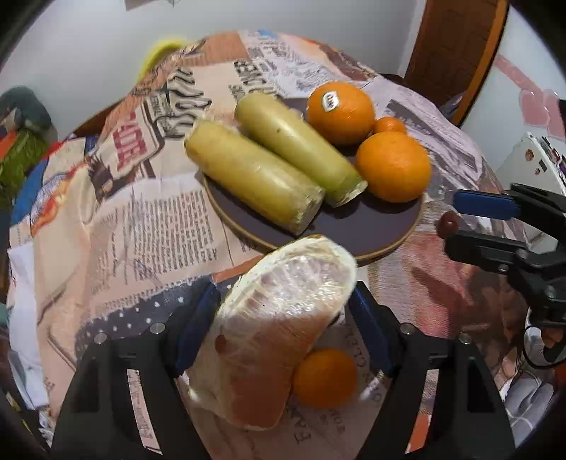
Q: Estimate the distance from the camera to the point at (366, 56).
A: About 139.3 centimetres.
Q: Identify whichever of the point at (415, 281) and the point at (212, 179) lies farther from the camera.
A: The point at (212, 179).
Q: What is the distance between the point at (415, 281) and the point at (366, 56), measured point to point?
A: About 212.3 centimetres.
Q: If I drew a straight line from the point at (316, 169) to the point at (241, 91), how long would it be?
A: About 24.1 centimetres.
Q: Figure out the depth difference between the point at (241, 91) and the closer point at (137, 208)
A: About 14.1 centimetres.
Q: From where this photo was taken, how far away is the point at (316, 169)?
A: About 14.1 centimetres.
